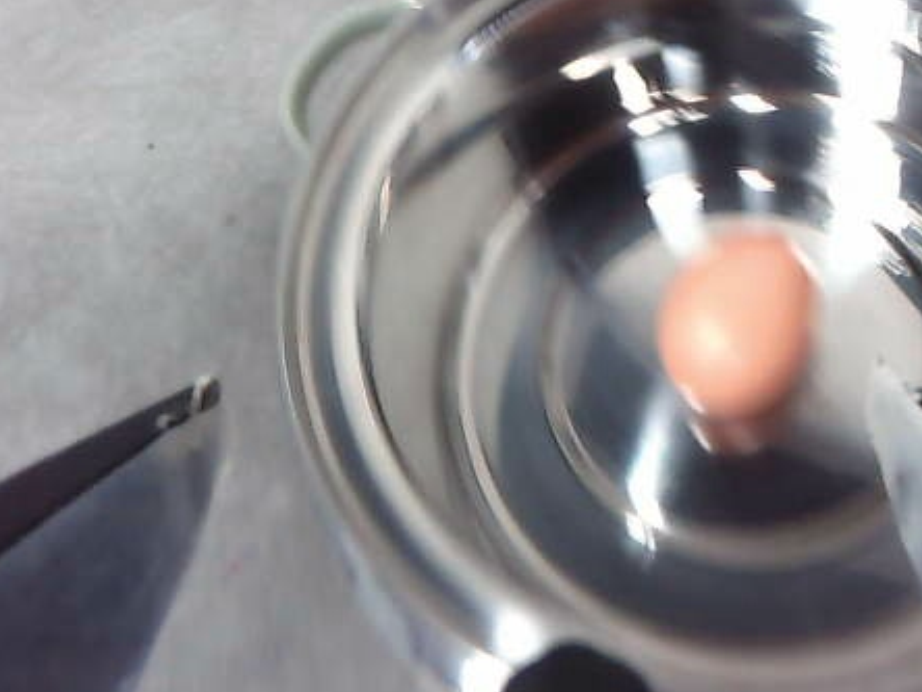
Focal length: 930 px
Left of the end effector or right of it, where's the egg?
right
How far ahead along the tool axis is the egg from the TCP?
126 millimeters
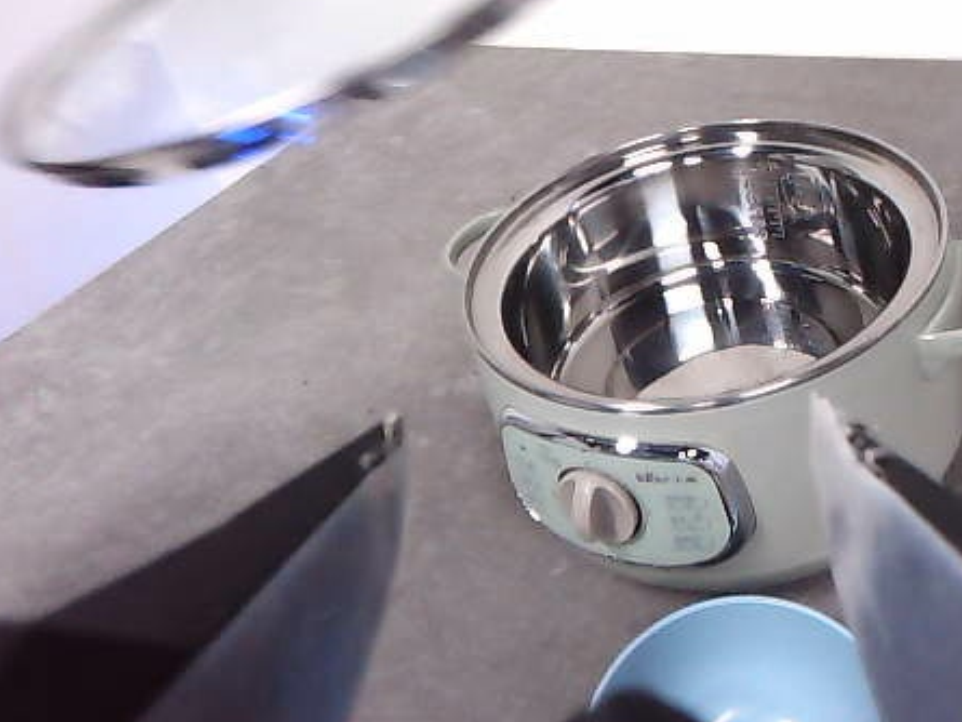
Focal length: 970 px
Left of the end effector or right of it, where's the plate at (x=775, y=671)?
right
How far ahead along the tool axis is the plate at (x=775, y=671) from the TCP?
200 millimeters
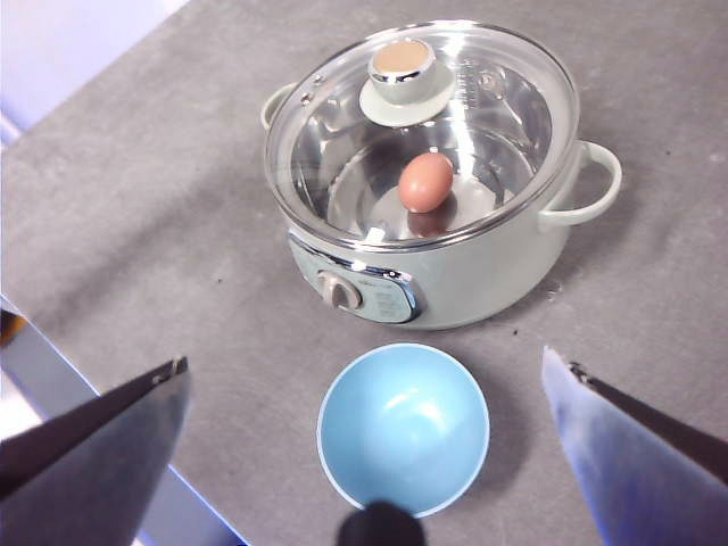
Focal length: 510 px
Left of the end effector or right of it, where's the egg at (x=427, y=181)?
right
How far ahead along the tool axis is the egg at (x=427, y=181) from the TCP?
311 millimeters
